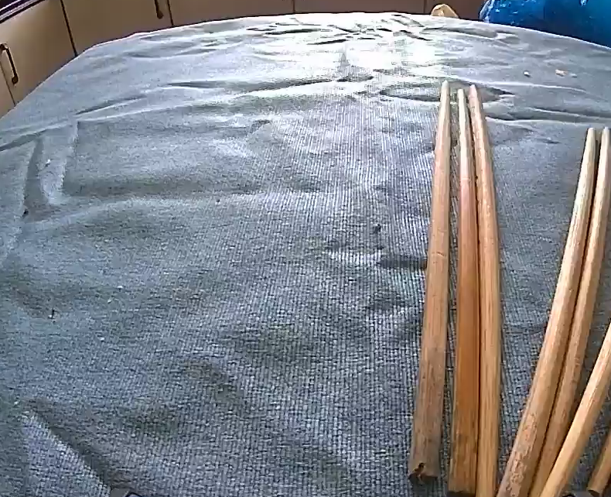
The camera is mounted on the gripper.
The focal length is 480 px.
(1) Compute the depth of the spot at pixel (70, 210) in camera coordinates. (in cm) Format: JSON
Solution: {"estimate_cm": 21.2}
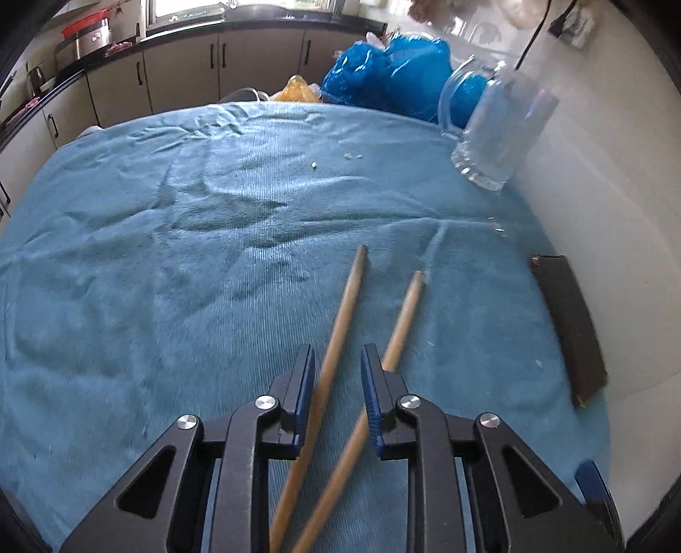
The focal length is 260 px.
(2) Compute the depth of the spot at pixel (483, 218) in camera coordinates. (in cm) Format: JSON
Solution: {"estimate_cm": 22.9}
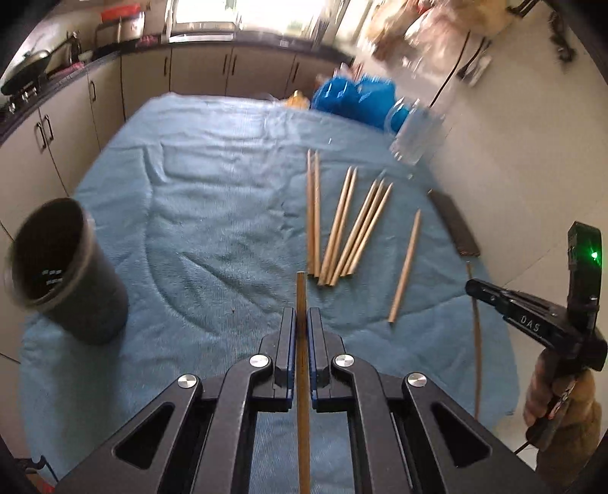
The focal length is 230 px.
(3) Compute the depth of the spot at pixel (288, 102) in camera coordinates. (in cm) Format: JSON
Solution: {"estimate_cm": 74.5}
